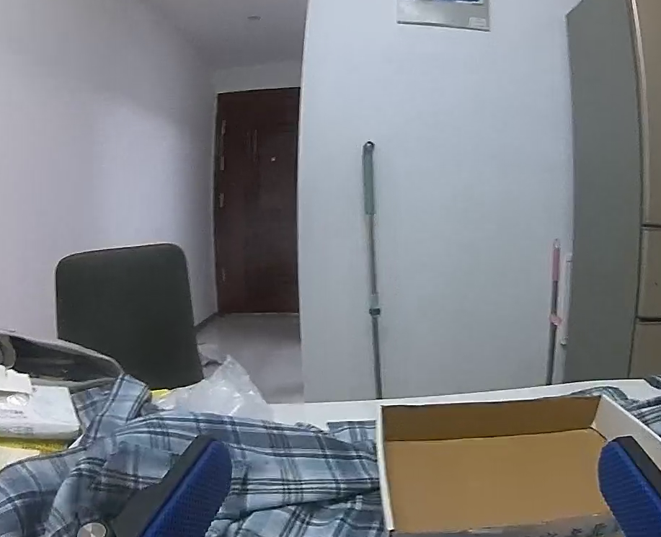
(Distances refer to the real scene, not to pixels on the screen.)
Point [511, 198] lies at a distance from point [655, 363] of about 0.72 m.
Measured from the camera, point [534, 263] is 1.41 m away.
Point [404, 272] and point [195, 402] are 1.14 m apart.
